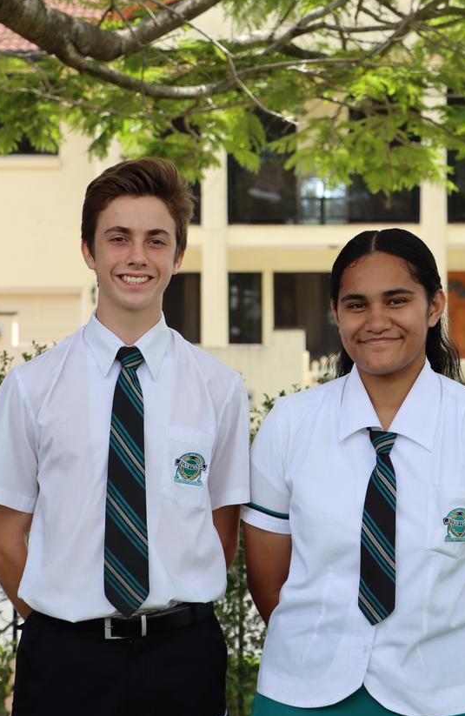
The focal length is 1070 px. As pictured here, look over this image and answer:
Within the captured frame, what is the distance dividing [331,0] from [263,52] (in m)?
0.50

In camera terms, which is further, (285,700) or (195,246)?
(195,246)

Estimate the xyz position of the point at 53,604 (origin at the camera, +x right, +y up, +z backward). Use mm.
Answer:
(-450, -618, -2671)

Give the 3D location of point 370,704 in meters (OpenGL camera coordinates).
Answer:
(0.32, -0.81, -2.46)

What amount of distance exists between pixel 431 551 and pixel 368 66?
4665 millimetres

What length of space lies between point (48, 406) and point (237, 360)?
503 inches

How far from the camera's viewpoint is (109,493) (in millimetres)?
2709

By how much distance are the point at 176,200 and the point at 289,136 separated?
16.3 feet

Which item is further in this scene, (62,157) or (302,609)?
(62,157)

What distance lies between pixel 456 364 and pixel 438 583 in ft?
2.56

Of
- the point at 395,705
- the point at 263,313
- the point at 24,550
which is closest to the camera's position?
the point at 395,705

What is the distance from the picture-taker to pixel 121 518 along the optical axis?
2690mm

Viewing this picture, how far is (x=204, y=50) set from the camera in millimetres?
6721

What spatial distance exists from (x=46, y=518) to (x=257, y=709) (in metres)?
0.72

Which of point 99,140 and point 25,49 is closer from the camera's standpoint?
point 99,140

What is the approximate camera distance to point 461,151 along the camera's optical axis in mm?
7550

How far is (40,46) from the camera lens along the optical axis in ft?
16.9

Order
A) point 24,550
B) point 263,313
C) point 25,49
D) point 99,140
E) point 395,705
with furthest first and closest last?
point 263,313, point 25,49, point 99,140, point 24,550, point 395,705

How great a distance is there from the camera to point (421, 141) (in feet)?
29.8

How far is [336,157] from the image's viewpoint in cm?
792

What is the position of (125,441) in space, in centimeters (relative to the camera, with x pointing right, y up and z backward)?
(-28, -22, -276)

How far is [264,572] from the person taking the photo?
9.30 feet

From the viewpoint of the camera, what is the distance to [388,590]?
2.47m
